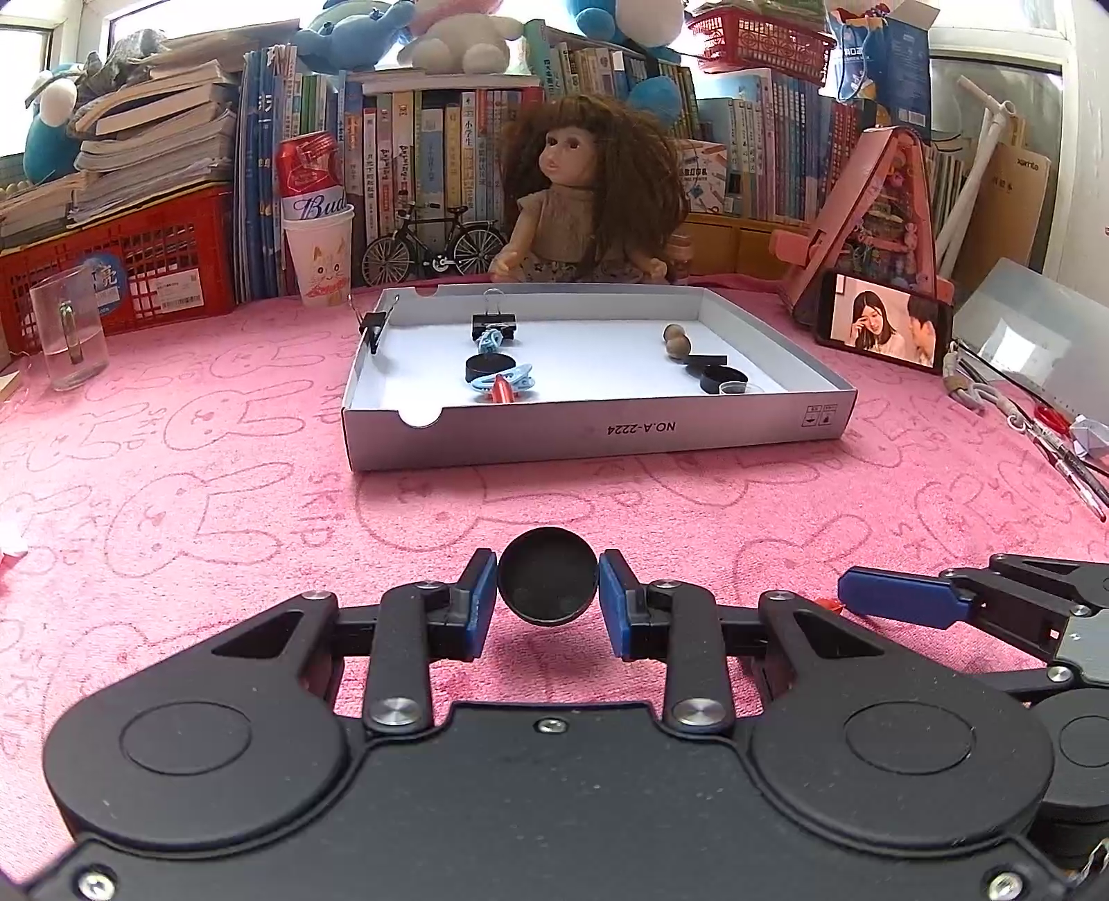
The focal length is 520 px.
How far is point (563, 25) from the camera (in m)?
0.510
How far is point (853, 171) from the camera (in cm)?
45.0
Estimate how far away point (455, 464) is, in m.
0.252
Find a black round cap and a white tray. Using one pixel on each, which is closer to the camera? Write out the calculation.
Black round cap: at (548, 586), depth: about 16.2 cm
White tray: at (595, 432), depth: about 25.9 cm
Depths: 16.2 < 25.9
Answer: black round cap
